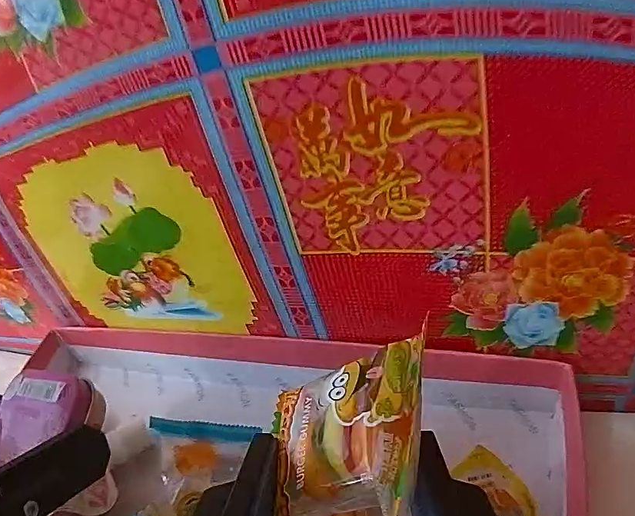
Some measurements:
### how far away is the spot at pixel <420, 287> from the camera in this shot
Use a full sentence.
In camera coordinates, the spot at pixel <420, 287> has a depth of 16.3 centimeters.

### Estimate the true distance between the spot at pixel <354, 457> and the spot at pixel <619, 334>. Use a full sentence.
Measured in 3D, the distance from the spot at pixel <354, 457> to the spot at pixel <619, 334> is 11.8 centimeters.

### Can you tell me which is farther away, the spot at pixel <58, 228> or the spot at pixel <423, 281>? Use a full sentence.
Comparing the spot at pixel <423, 281> and the spot at pixel <58, 228>, the more distant object is the spot at pixel <58, 228>.

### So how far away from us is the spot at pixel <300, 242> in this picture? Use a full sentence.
The spot at pixel <300, 242> appears at a camera distance of 16.5 centimeters.

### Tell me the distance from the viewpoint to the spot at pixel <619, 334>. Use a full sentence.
The scene depth at the spot at pixel <619, 334> is 14.9 centimeters.

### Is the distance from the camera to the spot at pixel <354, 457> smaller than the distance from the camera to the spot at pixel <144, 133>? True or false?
true

